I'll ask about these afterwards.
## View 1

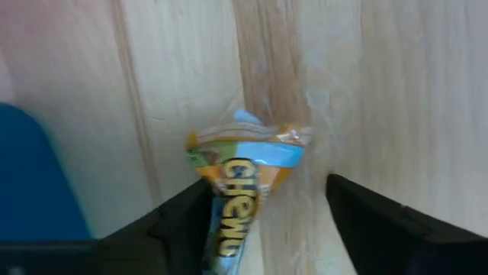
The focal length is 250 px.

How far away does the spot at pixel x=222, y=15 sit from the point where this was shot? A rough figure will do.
4 inches
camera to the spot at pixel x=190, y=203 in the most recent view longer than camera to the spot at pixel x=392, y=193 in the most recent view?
nope
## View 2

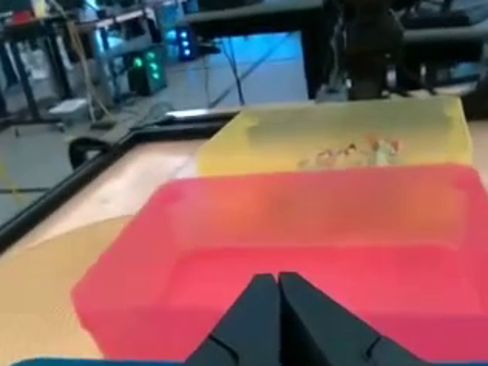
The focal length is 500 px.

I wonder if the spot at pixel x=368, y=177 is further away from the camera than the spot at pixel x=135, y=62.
nope
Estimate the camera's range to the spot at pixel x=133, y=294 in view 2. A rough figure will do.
15 inches
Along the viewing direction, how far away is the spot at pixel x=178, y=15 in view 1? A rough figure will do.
4 inches
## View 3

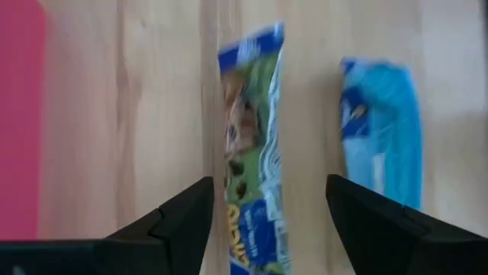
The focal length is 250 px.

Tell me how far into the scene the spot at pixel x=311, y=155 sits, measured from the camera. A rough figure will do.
7 inches
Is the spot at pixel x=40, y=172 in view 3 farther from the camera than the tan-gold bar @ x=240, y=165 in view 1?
yep
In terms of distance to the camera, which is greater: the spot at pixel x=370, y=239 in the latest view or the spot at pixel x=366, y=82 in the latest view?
the spot at pixel x=366, y=82 in the latest view
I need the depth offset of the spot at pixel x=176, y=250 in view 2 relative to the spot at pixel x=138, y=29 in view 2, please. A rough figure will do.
-176 inches
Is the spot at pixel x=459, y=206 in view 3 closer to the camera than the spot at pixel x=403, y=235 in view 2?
yep
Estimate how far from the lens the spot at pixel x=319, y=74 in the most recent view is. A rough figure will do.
7 inches
